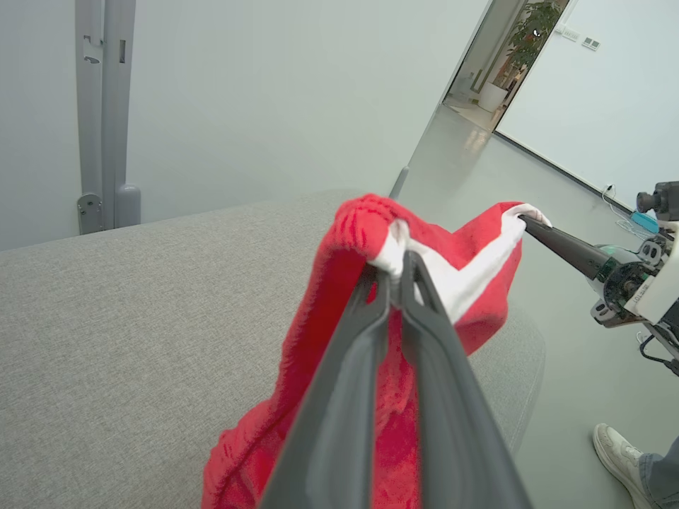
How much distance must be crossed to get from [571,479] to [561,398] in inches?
10.57

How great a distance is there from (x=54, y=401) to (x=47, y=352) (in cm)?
4.5

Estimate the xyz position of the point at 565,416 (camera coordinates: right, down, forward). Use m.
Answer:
(0.649, 0.468, 0.924)

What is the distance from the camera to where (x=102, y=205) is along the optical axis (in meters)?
0.69

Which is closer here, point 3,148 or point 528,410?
point 528,410

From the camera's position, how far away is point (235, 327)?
14.17 inches

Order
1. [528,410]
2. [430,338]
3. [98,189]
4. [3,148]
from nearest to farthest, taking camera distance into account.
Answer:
[430,338] < [528,410] < [3,148] < [98,189]

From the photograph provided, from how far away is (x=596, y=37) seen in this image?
3.06 meters

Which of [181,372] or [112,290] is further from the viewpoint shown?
[112,290]

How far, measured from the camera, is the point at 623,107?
10.217 feet

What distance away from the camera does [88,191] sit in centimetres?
65.0

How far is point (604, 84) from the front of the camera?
3.15m

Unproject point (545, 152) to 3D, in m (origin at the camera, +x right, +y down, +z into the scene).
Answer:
(2.391, -1.192, 3.695)

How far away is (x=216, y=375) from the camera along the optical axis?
1.036 feet

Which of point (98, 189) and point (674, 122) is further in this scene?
point (674, 122)

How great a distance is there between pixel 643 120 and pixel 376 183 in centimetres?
359.7

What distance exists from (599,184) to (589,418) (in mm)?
3543

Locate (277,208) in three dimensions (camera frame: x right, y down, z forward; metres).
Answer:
(-0.101, -0.077, 0.584)

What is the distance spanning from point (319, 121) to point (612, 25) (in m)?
3.90

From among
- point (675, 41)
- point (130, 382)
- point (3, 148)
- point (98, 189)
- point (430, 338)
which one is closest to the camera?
point (430, 338)

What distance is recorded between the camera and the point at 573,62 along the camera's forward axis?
3.25 meters

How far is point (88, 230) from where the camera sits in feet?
2.27

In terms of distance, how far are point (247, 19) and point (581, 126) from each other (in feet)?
13.30
